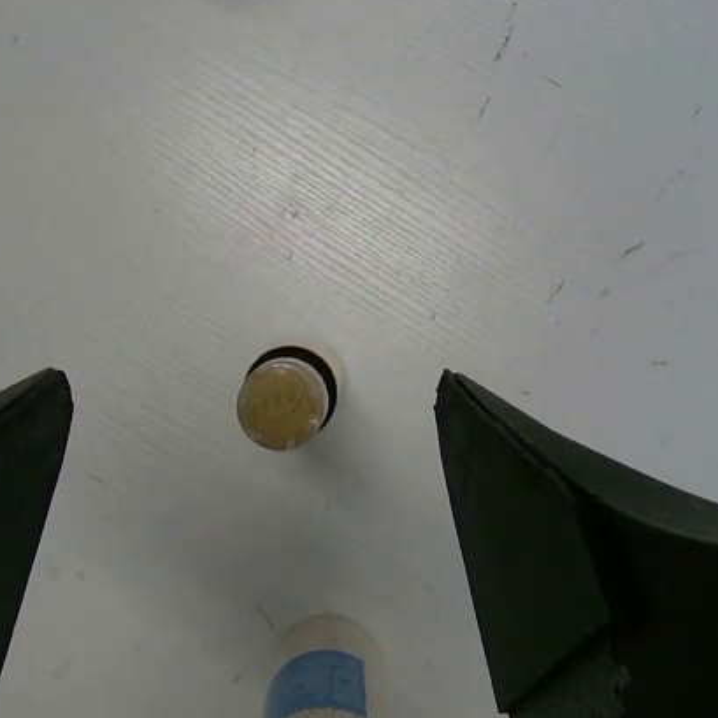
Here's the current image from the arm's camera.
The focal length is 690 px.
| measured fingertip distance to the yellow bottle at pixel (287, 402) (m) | 0.068 |
